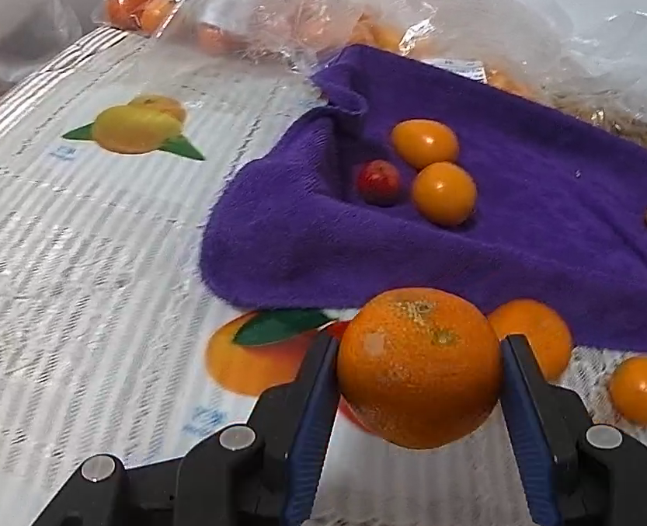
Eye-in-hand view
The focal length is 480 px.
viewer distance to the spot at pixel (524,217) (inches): 10.7
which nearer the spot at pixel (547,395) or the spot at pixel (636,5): spot at pixel (547,395)
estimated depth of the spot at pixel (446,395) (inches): 4.0
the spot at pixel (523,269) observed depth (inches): 7.5
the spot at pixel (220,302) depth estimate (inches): 7.5
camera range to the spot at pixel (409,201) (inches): 10.1
